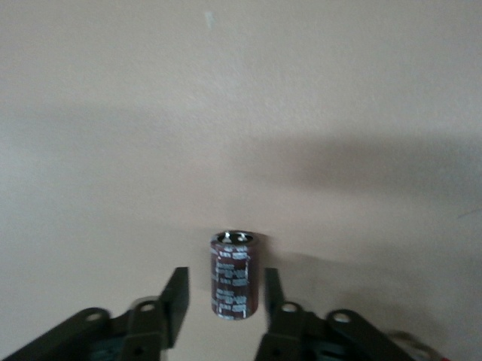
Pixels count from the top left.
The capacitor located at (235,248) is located 0.03 metres from the end effector's fingertips.
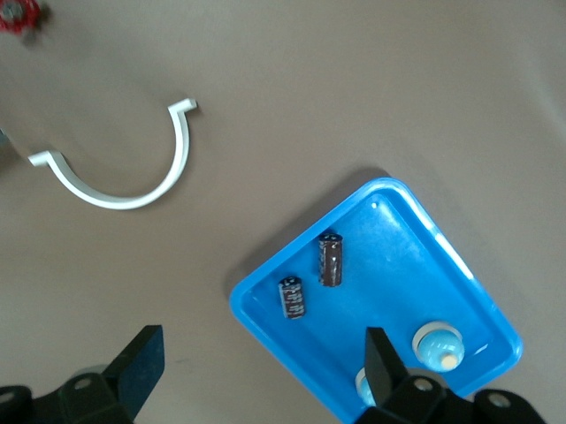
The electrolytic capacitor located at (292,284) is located 0.26 metres from the end effector's fingertips.
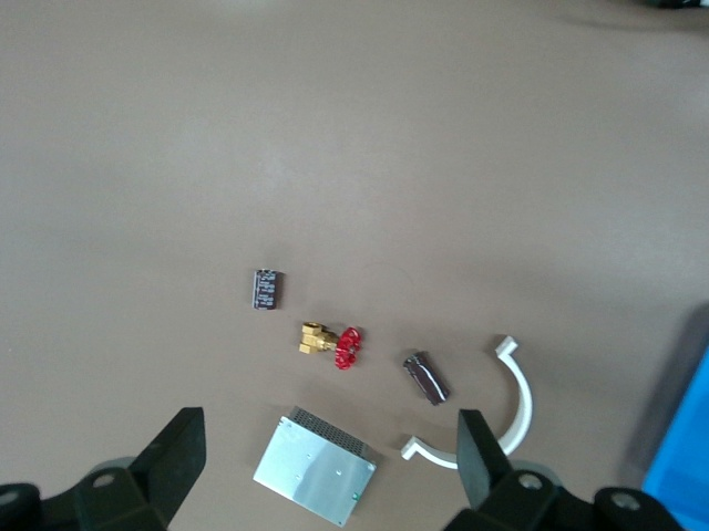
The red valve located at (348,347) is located 0.34 metres from the end effector's fingertips.
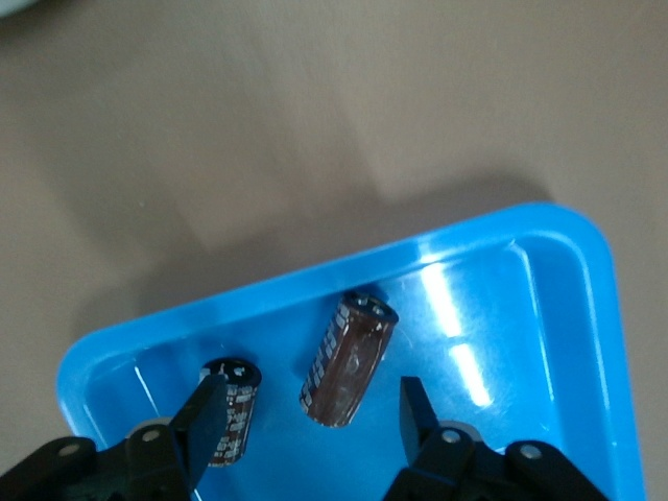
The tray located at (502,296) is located 0.11 metres from the end effector's fingertips.
